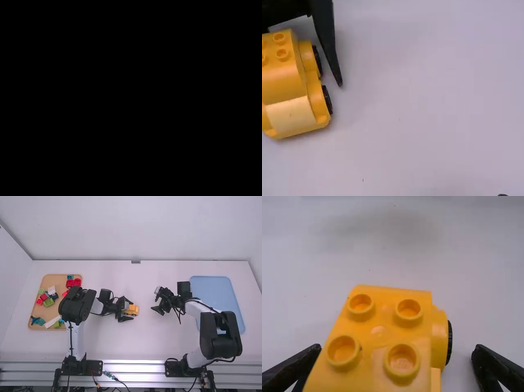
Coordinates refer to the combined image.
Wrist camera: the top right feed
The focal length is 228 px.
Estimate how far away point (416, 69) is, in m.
0.233
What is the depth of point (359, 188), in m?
0.182
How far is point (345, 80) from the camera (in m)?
0.225
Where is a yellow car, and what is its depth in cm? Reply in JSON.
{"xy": [278, 86], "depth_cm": 16.2}
